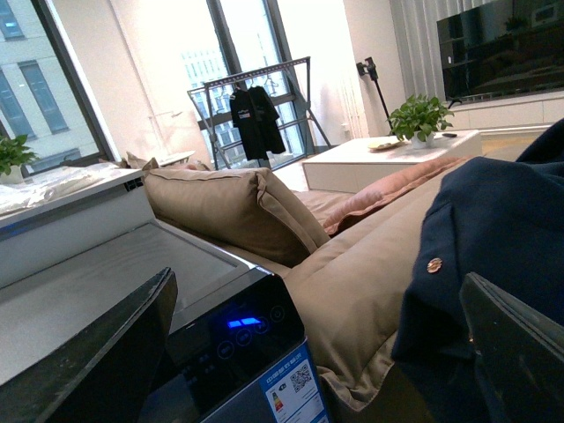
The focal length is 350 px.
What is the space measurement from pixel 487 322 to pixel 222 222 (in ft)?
2.393

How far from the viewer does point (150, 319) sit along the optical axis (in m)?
0.083

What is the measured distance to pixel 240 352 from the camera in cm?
35.1

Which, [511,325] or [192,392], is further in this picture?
[192,392]

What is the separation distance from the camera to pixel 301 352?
0.387 metres

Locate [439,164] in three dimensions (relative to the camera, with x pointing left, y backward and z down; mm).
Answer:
(-468, -1040, -155)

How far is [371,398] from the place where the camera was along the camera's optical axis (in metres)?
0.417

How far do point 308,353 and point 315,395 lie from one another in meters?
0.054

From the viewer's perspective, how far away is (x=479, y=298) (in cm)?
9.0

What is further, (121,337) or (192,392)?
(192,392)

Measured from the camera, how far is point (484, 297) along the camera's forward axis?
89 mm

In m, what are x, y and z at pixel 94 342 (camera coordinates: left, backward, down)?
(0.037, -0.069, 0.025)

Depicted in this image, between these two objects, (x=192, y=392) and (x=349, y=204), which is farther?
(x=349, y=204)

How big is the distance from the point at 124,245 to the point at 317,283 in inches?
14.90

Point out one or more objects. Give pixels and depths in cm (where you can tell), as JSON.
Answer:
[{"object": "dark navy soft fabric garment", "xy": [493, 221]}, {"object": "beige cushioned sofa", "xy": [229, 207], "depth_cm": 76.4}, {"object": "grey metallic front-loading washing machine", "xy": [106, 274], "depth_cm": 54.2}]

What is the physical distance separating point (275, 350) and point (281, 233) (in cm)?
37.7

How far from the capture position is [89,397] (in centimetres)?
6.4

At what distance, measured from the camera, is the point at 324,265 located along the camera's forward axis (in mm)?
591
